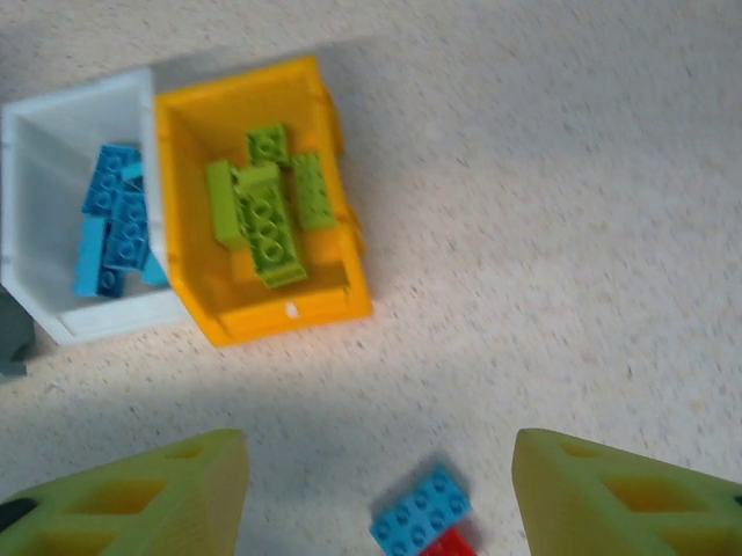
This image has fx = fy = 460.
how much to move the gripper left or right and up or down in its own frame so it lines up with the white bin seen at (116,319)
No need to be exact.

Shift 192 millimeters left and 99 millimeters down.

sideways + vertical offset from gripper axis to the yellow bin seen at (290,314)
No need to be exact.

It's 59 millimeters left and 87 millimeters down.

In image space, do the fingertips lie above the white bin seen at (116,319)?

No.

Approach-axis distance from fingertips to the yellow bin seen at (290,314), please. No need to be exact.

The yellow bin seen at (290,314): 205 millimeters.

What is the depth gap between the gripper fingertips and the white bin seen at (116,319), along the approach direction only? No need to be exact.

That'd be 217 millimeters.

